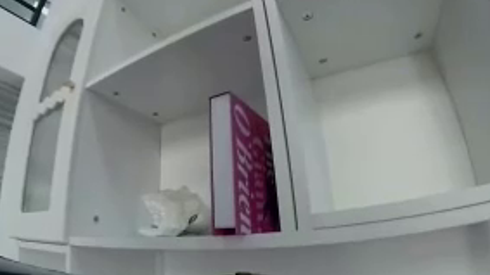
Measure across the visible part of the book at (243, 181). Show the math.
Real size ~ 16.0 cm
Opposite edges: (240, 98), (245, 235)
Size in the image = sqrt((245 - 240)**2 + (235 - 98)**2) = 137 px
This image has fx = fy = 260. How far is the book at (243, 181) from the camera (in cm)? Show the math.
Depth = focal length * real size / size in the image = 260 * 16.0 / 137 = 30.4 cm
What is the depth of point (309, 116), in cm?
36.0
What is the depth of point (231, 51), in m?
0.43
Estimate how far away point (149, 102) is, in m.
0.58
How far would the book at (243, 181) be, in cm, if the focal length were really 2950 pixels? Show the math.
Depth = focal length * real size / size in the image = 2950 * 16.0 / 137 = 344.5 cm
